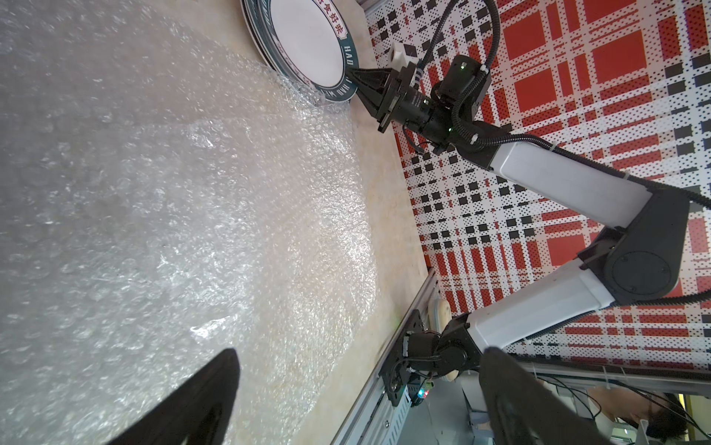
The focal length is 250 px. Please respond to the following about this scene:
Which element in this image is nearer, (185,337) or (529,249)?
(185,337)

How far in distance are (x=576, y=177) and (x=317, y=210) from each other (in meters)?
0.354

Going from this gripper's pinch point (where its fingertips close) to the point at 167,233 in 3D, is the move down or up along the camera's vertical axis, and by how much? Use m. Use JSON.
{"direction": "up", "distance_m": 0.040}

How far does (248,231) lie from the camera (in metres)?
0.260

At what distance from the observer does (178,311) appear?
0.197 metres

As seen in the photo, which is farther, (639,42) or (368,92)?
(639,42)

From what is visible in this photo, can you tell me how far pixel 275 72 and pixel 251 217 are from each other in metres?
0.197

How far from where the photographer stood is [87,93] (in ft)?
0.577

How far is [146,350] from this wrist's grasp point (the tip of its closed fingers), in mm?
175

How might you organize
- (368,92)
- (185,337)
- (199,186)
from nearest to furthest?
1. (185,337)
2. (199,186)
3. (368,92)

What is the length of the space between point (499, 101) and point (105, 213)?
0.735 meters

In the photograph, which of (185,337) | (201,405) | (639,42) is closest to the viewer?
(201,405)

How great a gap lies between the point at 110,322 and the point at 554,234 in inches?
30.85

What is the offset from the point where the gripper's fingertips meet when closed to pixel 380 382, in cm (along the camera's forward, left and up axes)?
(32.4, -3.7, -20.4)

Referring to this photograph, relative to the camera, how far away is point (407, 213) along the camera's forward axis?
677 millimetres

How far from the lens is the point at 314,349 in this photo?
30.9cm

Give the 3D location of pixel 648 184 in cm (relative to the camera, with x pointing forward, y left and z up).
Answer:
(30.2, -35.2, 4.0)

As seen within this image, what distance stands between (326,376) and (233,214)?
0.725 ft

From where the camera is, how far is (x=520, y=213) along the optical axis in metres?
0.637

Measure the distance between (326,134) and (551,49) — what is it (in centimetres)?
54.2

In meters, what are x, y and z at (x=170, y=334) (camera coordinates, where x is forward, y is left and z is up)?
(0.190, 0.143, -0.082)

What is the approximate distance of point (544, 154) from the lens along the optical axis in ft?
1.136

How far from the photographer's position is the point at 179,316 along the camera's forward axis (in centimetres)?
19.6

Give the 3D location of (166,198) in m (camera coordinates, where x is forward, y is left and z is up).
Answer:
(0.204, 0.157, 0.016)

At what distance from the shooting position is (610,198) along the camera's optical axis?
1.048ft

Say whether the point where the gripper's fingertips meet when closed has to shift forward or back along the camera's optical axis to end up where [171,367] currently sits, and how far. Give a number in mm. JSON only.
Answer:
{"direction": "forward", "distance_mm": 91}
